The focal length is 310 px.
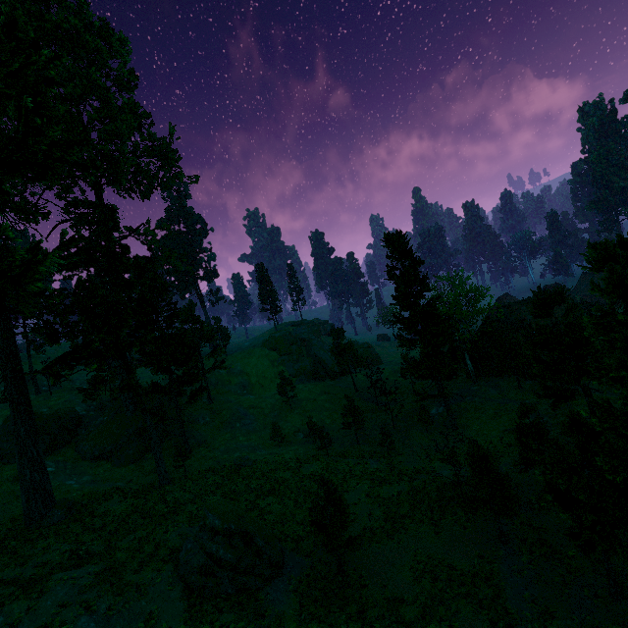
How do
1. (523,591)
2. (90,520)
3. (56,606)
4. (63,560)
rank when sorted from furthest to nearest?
1. (90,520)
2. (63,560)
3. (523,591)
4. (56,606)

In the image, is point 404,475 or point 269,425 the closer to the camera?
point 404,475

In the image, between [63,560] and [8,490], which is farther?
[8,490]

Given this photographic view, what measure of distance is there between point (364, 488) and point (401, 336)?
17.1 metres

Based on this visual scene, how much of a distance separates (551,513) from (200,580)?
2186cm

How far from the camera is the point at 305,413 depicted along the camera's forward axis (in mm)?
47656

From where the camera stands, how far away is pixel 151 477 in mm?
33375

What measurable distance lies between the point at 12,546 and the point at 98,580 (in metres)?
10.9

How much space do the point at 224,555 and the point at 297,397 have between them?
34229mm

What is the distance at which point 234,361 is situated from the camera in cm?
6356

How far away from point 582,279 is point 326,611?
9314 centimetres

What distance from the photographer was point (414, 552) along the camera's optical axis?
2033 centimetres

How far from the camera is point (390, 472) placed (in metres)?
31.1

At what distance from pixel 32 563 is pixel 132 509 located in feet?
27.3

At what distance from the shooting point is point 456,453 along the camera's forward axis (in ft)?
108

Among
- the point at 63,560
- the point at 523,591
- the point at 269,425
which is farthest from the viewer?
the point at 269,425

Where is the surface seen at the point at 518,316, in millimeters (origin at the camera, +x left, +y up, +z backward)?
(-38707, -464, -59406)

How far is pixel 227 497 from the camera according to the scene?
1085 inches

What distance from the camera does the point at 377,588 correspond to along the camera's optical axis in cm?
1853

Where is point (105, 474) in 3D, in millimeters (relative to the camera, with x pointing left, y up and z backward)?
(22578, -17372, -34000)

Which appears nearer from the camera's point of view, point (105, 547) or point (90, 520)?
point (105, 547)

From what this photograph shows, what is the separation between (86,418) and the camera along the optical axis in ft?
141

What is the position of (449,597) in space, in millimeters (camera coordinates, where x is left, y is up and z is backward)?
(-7351, -15312, -16984)
